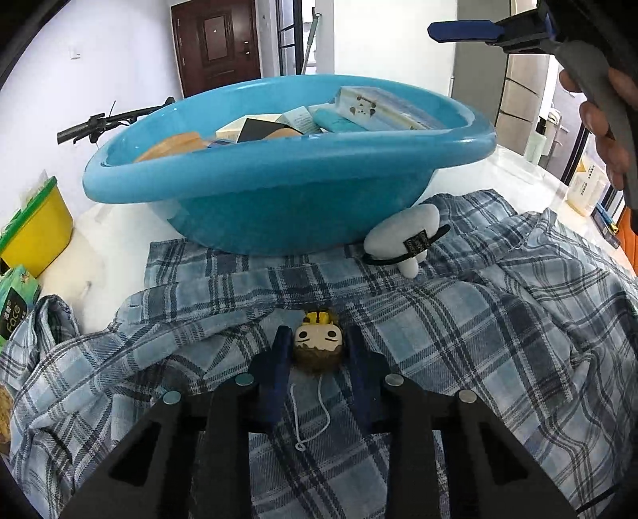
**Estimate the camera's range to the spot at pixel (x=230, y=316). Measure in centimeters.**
Roughly 13.3 cm.

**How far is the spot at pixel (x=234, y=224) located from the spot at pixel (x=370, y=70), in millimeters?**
Close to 1556 mm.

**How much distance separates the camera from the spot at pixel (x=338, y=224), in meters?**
The spot at pixel (x=338, y=224) sits about 0.127 m away.

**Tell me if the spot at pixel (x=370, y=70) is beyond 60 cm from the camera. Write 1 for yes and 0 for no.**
1

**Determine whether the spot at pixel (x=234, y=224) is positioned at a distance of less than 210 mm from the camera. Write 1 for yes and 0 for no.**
1

